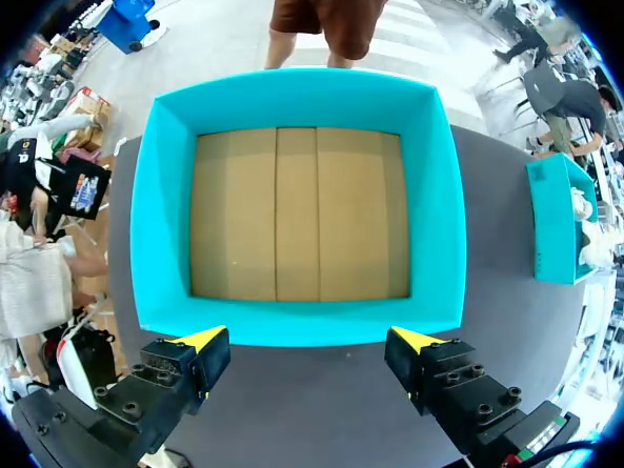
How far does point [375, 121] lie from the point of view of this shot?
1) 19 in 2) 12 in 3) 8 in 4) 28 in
2)
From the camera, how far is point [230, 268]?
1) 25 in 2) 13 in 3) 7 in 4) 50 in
2)
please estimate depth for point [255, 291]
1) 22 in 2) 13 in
2)
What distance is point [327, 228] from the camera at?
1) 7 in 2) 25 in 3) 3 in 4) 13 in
4)
